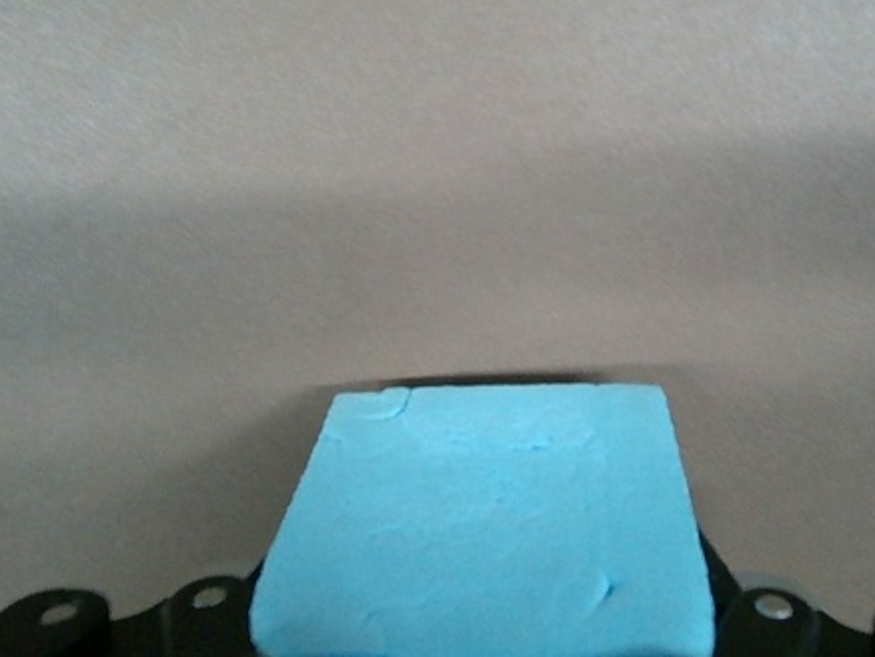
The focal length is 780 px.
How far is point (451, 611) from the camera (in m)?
0.098
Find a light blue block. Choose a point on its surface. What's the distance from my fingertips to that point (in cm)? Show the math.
Where the fingertips would meet: at (506, 544), depth ≈ 16.4 cm
Light blue block: at (483, 557), depth ≈ 10.7 cm
Forward = object depth - fingertip depth = 10.7 - 16.4 = -5.7 cm
Right of the fingertips ≈ 0.1 cm
Down from the fingertips ≈ -2.0 cm
Distance = √(forward² + right² + down²) = √((-5.7)² + 0.1² + (-2.0)²) = 6.0 cm
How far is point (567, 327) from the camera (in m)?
0.159
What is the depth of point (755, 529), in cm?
16.9
